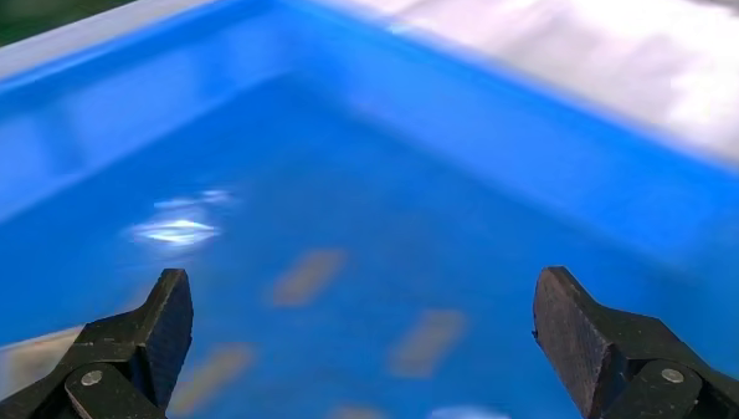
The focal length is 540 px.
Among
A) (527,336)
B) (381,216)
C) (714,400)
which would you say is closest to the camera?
(714,400)

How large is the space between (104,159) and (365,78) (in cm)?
18.7

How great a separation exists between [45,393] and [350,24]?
0.330 metres

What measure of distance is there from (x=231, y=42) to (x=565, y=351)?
32.1 centimetres

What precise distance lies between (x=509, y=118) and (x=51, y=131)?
276mm

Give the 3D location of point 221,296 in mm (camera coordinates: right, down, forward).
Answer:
(-79, 46, 281)

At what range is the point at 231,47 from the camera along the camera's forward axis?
0.383 meters

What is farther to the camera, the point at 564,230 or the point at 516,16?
the point at 516,16

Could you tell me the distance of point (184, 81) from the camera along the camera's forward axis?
0.364 metres

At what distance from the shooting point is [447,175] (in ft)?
1.210

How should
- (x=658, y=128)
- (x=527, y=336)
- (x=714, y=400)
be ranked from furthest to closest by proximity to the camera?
(x=658, y=128)
(x=527, y=336)
(x=714, y=400)

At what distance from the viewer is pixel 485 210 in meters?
0.349

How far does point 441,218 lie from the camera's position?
0.340 metres

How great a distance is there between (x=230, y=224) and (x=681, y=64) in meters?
0.423

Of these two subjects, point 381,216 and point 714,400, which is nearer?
point 714,400

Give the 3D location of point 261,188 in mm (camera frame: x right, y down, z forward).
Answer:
(-69, -13, 341)

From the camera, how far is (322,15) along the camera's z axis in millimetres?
388

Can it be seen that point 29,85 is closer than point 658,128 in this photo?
Yes

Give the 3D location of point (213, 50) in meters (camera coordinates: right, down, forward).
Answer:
(-0.108, -0.109, 0.373)

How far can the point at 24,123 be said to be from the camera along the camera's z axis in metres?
0.290

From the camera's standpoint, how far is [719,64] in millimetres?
508

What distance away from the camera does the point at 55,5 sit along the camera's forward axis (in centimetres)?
203.7

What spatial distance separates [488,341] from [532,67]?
0.272 m
